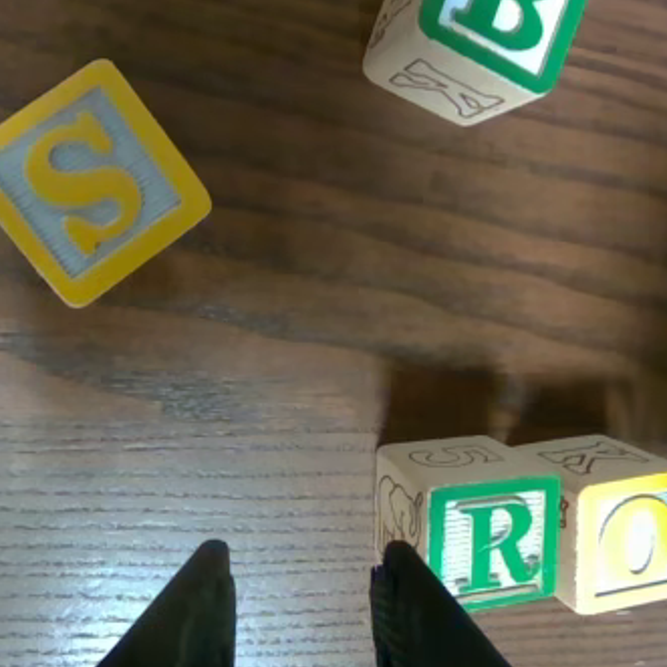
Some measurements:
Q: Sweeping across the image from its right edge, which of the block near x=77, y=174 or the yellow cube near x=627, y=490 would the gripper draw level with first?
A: the yellow cube
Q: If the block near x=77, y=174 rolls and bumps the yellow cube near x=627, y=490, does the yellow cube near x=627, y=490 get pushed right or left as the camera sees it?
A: right
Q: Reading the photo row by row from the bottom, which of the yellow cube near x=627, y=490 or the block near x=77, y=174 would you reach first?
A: the yellow cube
